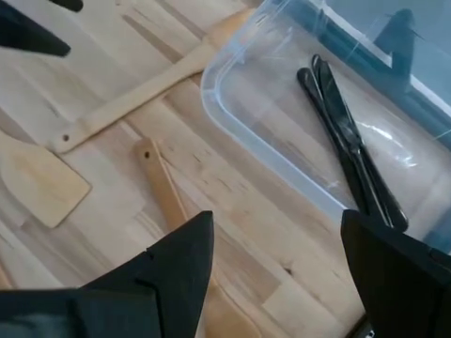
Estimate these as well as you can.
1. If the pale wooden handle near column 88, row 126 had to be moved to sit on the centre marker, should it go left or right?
Right
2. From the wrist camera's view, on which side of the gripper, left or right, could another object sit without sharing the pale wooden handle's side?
Right
